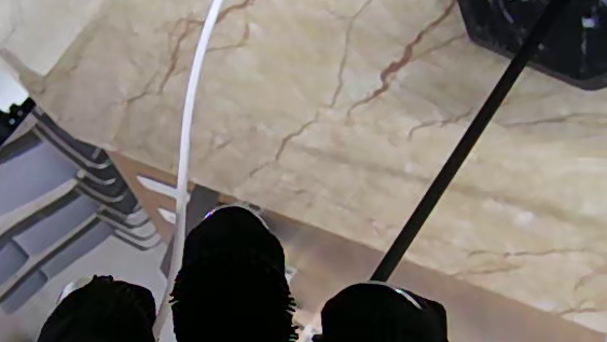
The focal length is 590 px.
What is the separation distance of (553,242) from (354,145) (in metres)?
0.137

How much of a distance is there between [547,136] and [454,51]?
0.061 m

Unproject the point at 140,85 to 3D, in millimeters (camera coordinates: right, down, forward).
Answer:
(-153, -78, 556)

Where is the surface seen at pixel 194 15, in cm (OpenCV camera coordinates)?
(-7.3, -9.9, 40.3)

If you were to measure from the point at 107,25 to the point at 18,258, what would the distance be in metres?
0.500

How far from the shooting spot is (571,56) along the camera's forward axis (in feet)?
0.797

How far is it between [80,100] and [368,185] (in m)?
0.416

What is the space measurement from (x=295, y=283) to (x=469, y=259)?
204mm

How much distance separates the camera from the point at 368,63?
341mm

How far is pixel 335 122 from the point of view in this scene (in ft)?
1.342

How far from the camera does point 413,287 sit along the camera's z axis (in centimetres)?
53.2

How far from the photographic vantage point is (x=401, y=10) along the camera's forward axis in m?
0.298

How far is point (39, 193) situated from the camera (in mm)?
881

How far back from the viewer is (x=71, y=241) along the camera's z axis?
0.830 m

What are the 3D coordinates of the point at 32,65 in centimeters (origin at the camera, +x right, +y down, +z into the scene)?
(-32.7, -12.7, 70.3)

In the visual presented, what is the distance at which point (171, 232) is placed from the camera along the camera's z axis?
0.743 meters

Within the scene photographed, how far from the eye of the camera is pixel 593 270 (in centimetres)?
37.2

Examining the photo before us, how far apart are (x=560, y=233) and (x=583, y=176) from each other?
0.058 m
